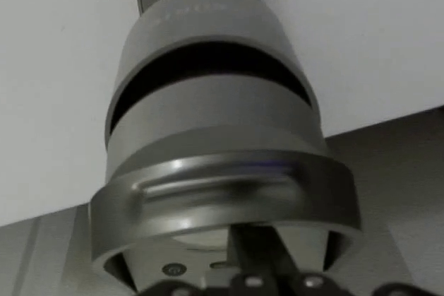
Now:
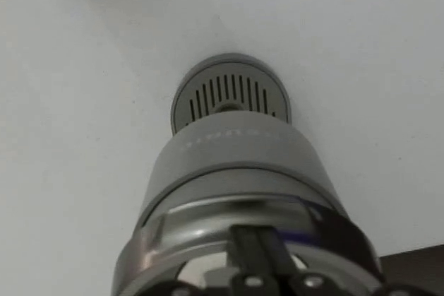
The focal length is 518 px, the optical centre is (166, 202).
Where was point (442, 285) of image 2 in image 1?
[407, 158]
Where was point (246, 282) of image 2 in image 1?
on the gripper
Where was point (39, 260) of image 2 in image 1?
[18, 155]
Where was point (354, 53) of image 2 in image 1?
out of view
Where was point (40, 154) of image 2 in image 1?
[7, 46]
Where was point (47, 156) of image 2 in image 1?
[14, 48]
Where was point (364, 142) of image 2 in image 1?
[331, 16]
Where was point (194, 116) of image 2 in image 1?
out of view
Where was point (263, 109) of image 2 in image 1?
out of view
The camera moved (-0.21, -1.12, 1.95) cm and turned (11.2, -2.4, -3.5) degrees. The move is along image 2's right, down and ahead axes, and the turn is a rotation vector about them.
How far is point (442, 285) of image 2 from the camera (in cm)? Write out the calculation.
Same point in image 1: (407, 158)
Lens distortion: small
Without the rotation = (407, 158) rotated by (-11.2, 2.4, 3.5) degrees = (435, 276)
Shift in y = 276 − 285 = -9 px, too small to triangulate
Estimated depth ≈ 81.6 cm
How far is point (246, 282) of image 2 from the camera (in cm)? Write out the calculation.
Same point in image 1: it moves with the camera, so can't triangulate
Estimated depth ≈ 12.8 cm
